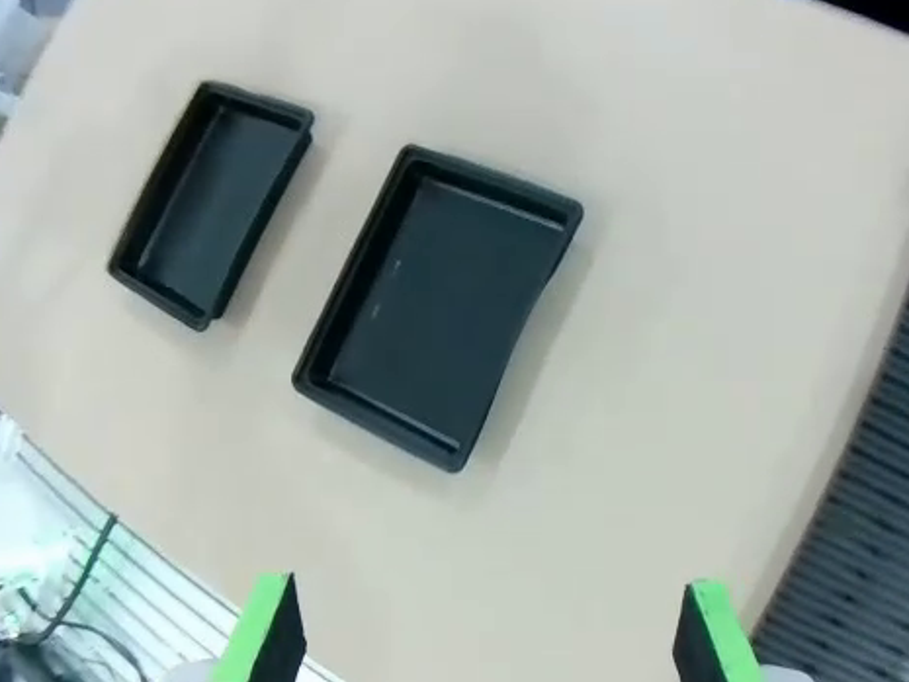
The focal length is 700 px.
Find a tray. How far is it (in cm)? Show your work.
Location: (460, 249)
Edge pixels: (373, 431), (495, 173)
Apparent size = sqrt((495 - 373)**2 + (431 - 173)**2) = 285 px
True size ~ 18.7 cm
Distance = focal length * true size / apparent size = 700 * 18.7 / 285 = 45.9 cm
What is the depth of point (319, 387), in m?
0.468
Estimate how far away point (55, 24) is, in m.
1.477
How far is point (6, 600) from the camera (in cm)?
71.8
